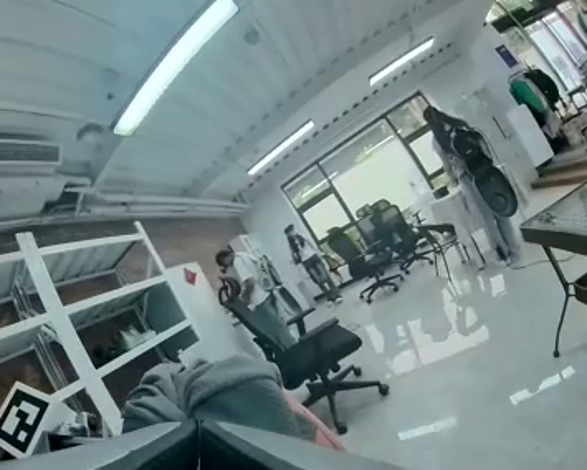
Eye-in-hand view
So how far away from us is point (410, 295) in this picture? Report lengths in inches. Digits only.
102.5
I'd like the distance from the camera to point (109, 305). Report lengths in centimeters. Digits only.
128.8
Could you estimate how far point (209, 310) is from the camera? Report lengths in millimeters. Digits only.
1919
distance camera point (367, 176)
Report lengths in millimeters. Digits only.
4270
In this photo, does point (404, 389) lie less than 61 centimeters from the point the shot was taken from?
no
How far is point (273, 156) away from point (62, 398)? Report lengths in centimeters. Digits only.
324.7
